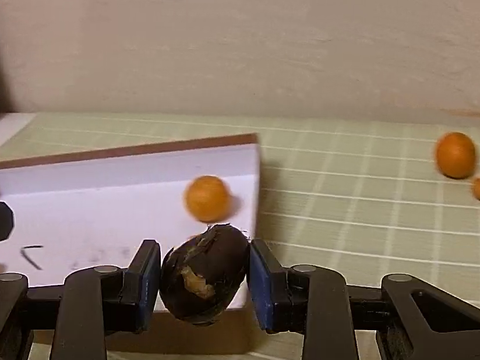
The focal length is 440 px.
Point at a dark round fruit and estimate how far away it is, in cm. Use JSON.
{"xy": [203, 275], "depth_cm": 12.4}
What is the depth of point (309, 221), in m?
0.350
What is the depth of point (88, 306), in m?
0.079
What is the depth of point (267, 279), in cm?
10.5
